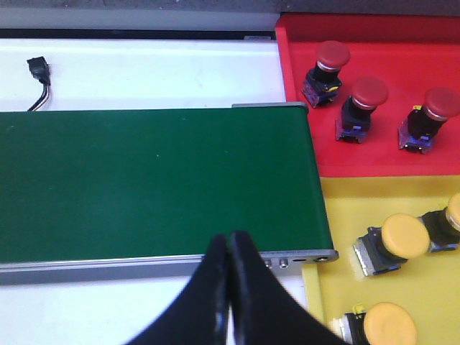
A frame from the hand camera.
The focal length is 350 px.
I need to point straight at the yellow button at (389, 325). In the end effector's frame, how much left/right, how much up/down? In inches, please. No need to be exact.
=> Right: 4 in, then down: 5 in.
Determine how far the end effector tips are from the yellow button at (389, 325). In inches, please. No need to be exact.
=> About 8 in.
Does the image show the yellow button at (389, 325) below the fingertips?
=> Yes.
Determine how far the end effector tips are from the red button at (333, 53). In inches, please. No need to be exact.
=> About 13 in.
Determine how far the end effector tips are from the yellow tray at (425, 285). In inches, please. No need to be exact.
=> About 12 in.
